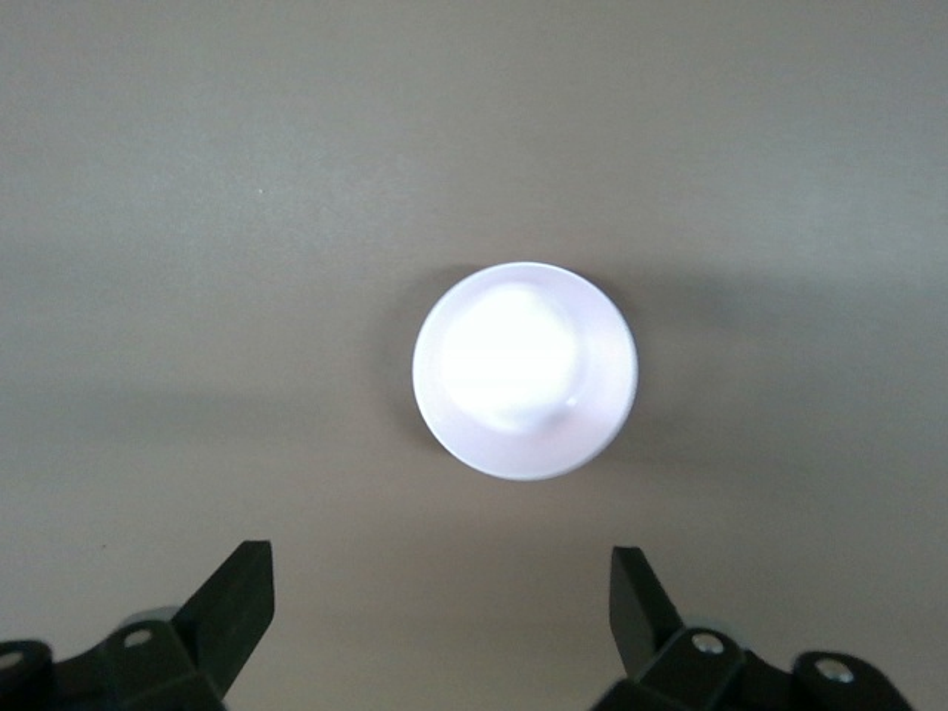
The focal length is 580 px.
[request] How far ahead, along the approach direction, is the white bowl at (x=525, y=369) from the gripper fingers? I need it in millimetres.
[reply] Counting only the direction the gripper points, the white bowl at (x=525, y=369) is ahead of the jaw tips by 191 mm.
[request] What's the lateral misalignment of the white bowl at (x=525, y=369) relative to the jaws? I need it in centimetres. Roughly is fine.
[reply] Taken left-right from the claw, the white bowl at (x=525, y=369) is located 4 cm to the right.
